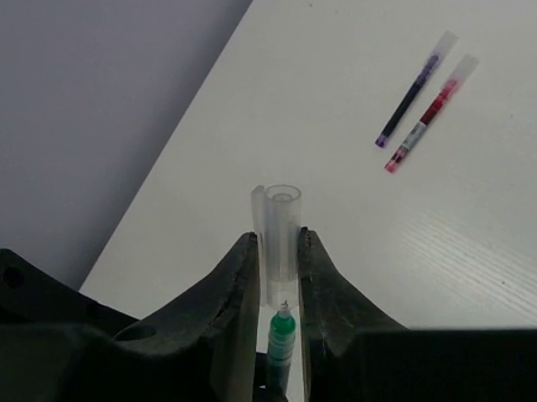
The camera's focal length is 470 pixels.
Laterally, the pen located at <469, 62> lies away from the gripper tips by 178 millimeters to the right.
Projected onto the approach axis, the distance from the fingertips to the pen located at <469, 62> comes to 310 millimeters.
